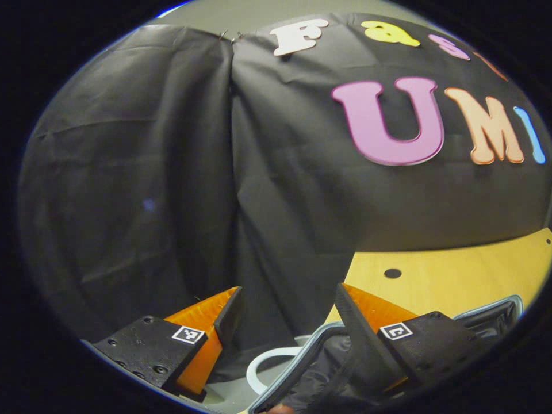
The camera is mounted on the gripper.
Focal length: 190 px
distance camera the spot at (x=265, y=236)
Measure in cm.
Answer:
Around 64 centimeters.
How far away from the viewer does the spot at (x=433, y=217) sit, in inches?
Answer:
16 inches, roughly.
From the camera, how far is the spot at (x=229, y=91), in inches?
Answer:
It's about 21 inches away.
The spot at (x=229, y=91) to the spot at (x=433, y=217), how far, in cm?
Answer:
About 84 centimeters, straight-line.
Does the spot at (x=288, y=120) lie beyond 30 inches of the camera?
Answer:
Nope.
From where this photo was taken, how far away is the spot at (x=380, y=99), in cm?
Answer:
Estimated at 36 centimeters.
